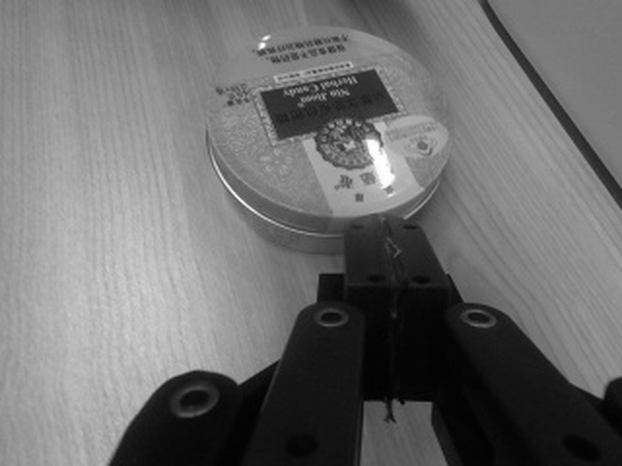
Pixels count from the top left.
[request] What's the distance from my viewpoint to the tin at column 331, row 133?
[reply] 11.2cm
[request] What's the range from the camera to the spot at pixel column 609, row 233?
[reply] 13.3cm
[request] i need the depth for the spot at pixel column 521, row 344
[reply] 6.3cm
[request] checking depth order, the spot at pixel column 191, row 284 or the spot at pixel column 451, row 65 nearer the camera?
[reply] the spot at pixel column 191, row 284
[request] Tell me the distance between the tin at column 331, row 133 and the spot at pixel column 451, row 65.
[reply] 8.2cm
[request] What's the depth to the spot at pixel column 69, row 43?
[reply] 15.5cm
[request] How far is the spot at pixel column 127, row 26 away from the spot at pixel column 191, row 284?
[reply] 10.7cm
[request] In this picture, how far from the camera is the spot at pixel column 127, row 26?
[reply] 16.1cm
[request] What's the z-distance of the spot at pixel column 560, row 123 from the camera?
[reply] 15.3cm
